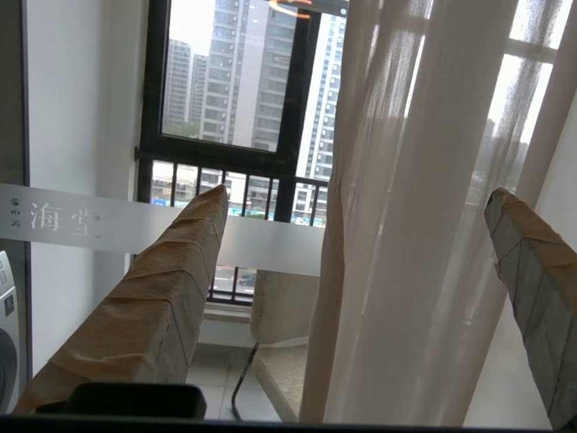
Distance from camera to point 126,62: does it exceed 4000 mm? No
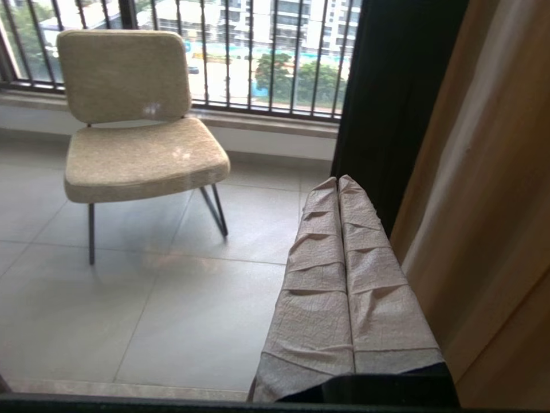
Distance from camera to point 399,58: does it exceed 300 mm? Yes
